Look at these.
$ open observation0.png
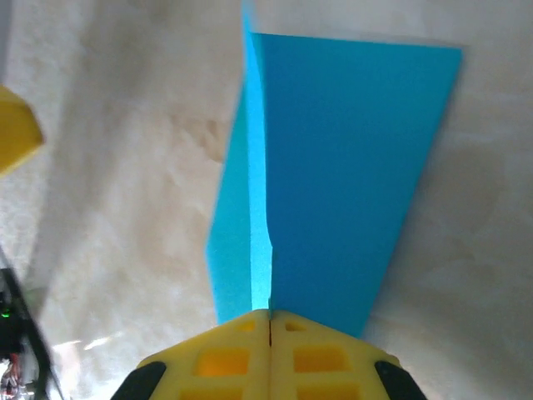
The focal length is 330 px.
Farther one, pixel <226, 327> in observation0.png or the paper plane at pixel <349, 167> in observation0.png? paper plane at pixel <349, 167> in observation0.png
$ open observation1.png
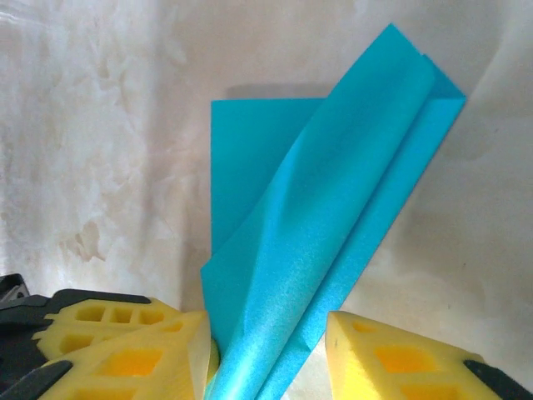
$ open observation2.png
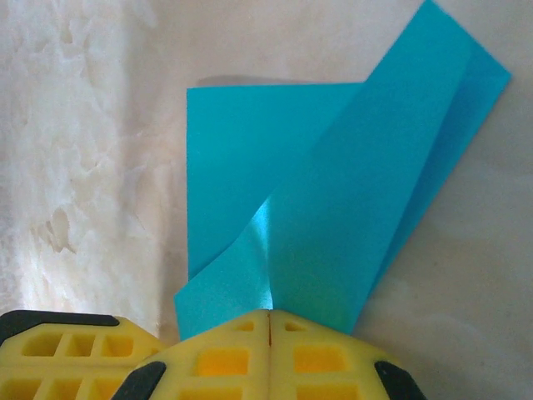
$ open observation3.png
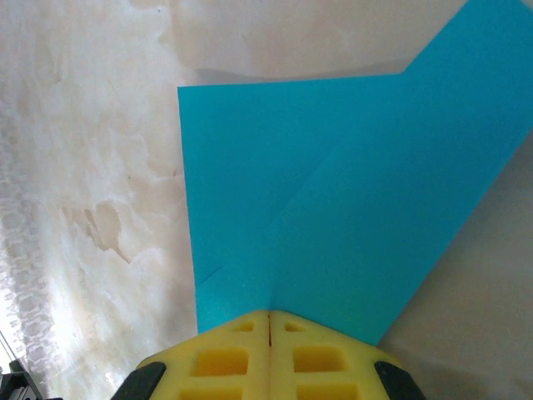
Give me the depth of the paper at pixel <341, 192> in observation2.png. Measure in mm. 73
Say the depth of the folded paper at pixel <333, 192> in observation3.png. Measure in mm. 72
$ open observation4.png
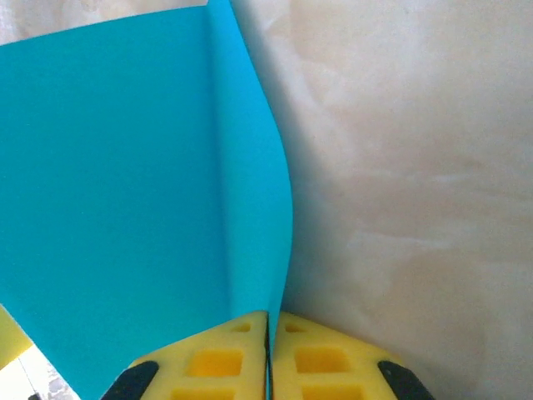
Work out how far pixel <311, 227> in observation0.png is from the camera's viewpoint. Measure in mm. 124
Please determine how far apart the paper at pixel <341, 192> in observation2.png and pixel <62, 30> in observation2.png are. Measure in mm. 166
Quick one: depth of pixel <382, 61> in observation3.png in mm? 60
